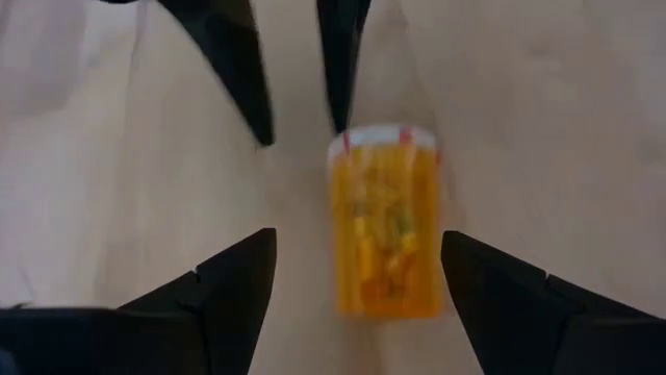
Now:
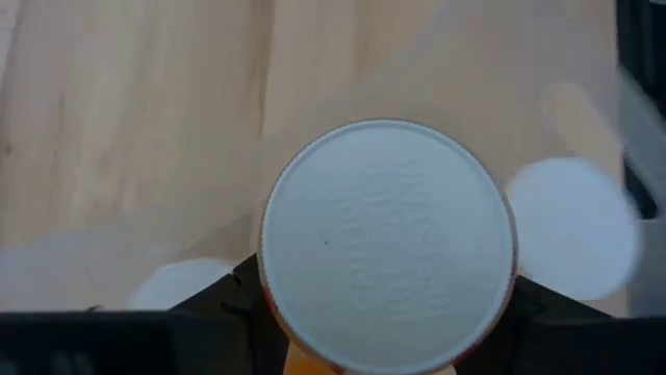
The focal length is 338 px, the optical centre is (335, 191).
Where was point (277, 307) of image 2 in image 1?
on the gripper
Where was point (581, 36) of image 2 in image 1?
out of view
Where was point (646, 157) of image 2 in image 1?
out of view
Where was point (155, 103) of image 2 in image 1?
out of view
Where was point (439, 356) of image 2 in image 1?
moved
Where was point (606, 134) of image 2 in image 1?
out of view
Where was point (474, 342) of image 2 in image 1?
on the gripper
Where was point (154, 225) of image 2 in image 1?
out of view
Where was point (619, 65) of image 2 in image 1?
out of view
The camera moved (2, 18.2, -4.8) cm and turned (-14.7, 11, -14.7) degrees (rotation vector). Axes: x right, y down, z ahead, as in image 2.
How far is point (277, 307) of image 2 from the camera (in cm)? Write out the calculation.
In image 1: it moves with the camera, so can't triangulate
Depth ≈ 5.7 cm
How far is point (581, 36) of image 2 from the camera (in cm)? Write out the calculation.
In image 1: out of view, so can't triangulate
Depth ≈ 20.7 cm
